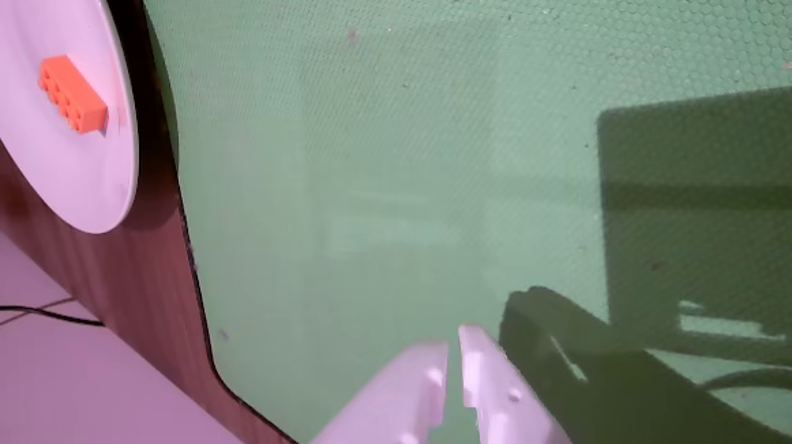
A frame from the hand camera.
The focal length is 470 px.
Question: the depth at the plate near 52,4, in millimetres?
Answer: 228

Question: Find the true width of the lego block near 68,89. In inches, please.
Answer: 0.7

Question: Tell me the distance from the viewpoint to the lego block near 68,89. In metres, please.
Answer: 0.224

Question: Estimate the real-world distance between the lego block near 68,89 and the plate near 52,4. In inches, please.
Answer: 1.7

